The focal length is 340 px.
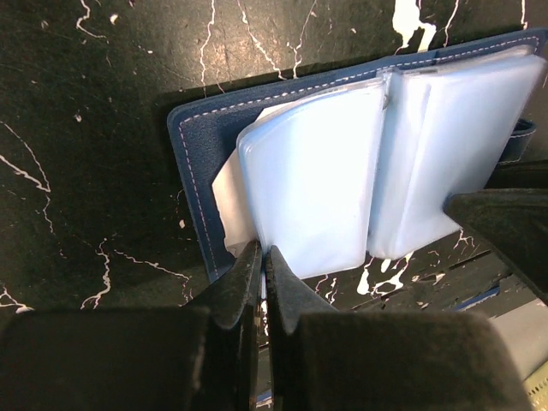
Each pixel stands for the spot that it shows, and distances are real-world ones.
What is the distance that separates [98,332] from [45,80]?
0.084 metres

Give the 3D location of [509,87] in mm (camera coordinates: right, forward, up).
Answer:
(98, 134, 49)

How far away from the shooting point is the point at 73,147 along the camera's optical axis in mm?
101

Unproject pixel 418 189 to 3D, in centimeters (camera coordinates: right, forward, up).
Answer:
(6.9, 15.3, 0.8)

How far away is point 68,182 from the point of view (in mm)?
106

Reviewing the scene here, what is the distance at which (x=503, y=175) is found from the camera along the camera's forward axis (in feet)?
0.534

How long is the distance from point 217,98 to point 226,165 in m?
0.025

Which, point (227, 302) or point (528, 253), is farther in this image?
point (528, 253)

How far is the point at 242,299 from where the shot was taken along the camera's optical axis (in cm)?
8.4

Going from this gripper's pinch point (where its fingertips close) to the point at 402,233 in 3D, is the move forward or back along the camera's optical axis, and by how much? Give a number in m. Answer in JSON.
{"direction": "forward", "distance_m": 0.018}

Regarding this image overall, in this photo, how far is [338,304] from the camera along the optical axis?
8.47 inches

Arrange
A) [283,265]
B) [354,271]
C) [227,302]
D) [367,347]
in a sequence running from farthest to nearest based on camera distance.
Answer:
[354,271], [283,265], [227,302], [367,347]

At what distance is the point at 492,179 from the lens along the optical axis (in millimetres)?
167

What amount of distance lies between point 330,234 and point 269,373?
139 mm

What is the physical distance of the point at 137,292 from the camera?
0.144m

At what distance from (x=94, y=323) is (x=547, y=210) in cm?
16.0

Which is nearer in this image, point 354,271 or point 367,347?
point 367,347

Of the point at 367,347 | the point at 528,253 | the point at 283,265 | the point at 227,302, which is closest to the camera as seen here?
the point at 367,347

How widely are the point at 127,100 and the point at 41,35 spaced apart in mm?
24

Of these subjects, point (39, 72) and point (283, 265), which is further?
point (283, 265)

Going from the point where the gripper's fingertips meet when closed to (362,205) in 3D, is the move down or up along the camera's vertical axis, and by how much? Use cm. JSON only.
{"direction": "up", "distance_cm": 2.0}

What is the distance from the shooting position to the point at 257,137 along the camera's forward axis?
0.364 feet

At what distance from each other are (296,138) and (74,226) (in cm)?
8.3

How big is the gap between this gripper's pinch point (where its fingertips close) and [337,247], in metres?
0.037

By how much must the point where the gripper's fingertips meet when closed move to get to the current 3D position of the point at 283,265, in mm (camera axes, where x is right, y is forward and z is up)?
(7, -36, 0)

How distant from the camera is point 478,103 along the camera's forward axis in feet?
0.439

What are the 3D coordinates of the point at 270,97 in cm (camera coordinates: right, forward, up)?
(0.1, 11.3, 3.7)
